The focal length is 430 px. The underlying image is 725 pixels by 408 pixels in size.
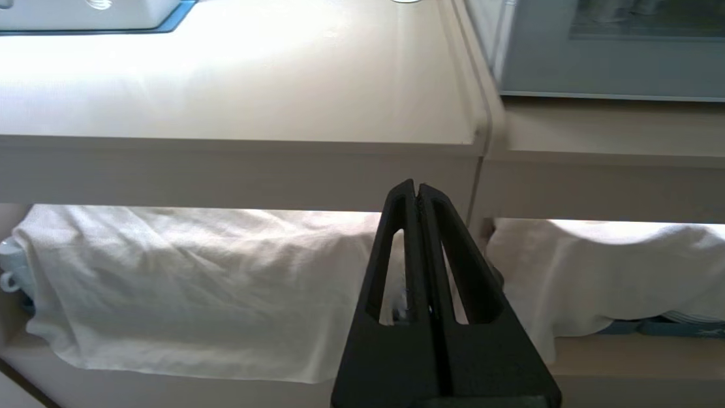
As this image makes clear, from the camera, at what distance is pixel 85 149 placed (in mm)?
462

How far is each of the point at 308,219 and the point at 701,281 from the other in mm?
676

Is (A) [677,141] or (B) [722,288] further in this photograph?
(B) [722,288]

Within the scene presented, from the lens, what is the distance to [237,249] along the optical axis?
0.762 metres

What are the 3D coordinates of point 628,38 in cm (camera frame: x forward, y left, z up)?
(43.5, -27.5, 17.2)

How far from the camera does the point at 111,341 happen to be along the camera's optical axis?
2.678 feet

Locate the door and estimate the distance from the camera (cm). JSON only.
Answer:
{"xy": [646, 73], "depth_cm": 45.6}

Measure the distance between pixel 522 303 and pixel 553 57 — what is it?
485 millimetres

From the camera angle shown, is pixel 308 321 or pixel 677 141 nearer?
pixel 677 141

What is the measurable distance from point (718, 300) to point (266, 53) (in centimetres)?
84.9

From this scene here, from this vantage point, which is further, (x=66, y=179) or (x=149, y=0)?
(x=149, y=0)

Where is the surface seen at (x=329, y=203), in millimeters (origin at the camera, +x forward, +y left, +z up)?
(496, 38, 0)

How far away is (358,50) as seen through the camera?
0.615 metres

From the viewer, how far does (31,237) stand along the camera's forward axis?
2.573 feet

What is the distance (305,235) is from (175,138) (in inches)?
13.29

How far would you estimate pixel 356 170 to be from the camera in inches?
18.11

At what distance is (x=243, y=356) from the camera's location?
2.590 ft

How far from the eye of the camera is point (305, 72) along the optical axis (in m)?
0.560
